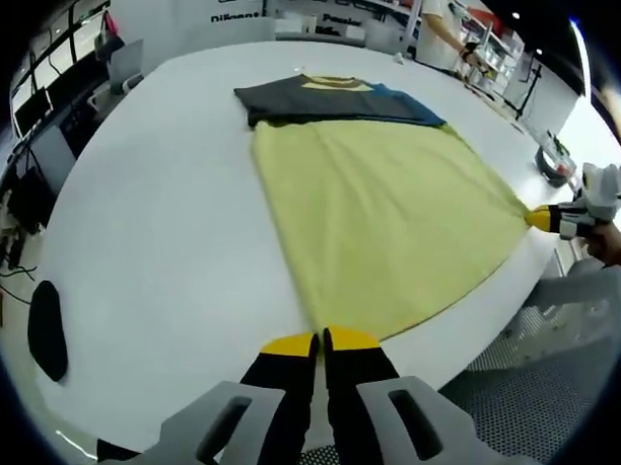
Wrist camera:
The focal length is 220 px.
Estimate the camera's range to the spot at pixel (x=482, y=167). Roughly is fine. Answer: 26 cm
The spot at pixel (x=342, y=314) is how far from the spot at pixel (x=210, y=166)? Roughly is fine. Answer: 18 cm
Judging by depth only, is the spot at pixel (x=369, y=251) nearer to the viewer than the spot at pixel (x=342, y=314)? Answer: No
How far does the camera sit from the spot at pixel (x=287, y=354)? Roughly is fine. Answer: 8 cm
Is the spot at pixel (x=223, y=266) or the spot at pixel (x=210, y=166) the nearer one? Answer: The spot at pixel (x=223, y=266)
